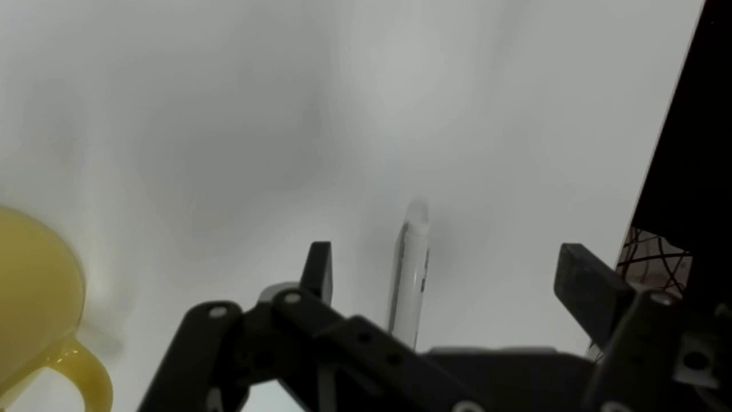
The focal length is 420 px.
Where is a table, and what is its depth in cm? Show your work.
Position in the image: (486, 143)
Opposite edges: (13, 206), (633, 206)
Span in pixels = 633 - 13 = 620 px
Real span ≈ 34.5 cm
Distance from the camera = focal length × real span / span in pixels = 420 × 34.5 / 620 = 23.4 cm
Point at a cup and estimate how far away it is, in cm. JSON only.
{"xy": [34, 286], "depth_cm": 17.9}
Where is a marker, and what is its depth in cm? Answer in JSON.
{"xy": [410, 281], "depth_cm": 23.6}
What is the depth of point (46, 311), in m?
0.186
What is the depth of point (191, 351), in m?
0.094
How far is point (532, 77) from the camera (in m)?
0.235
